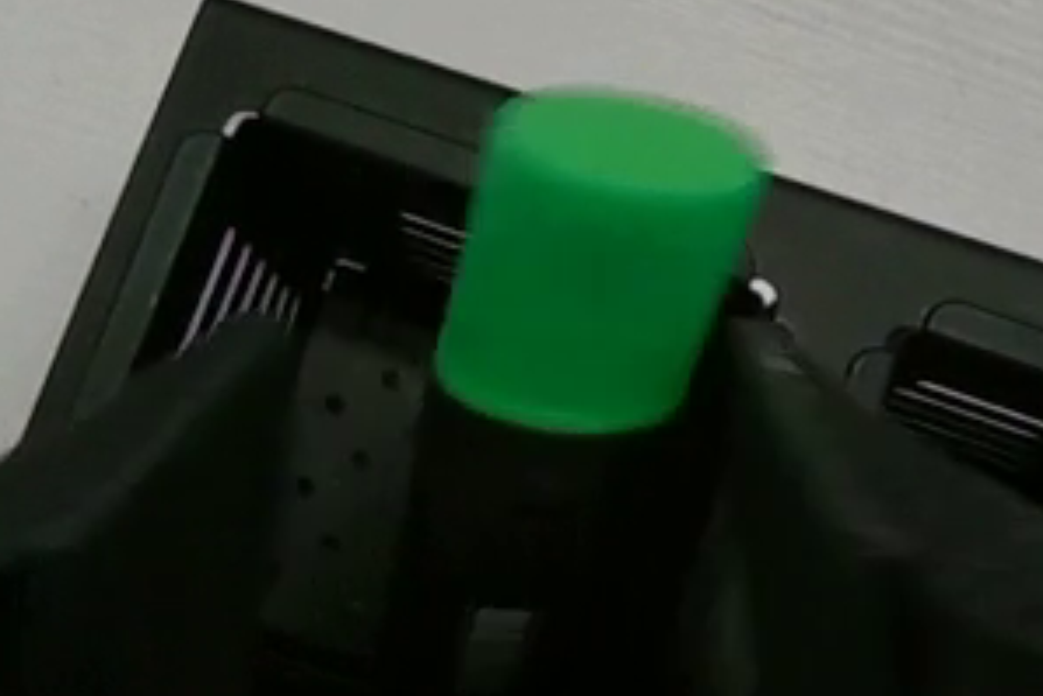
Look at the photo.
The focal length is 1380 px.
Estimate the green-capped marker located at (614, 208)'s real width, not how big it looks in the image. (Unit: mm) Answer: It measures about 25 millimeters.
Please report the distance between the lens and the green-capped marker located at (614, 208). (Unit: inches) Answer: Roughly 5.0 inches from the viewpoint.
